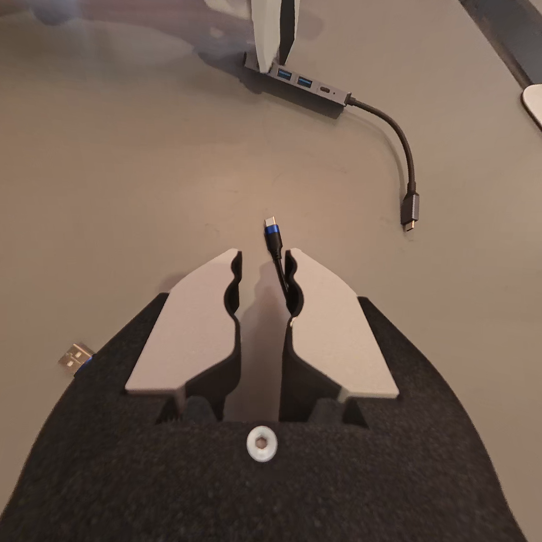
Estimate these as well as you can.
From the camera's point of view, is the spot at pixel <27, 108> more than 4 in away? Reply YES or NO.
YES
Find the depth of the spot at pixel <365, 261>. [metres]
~0.196 m
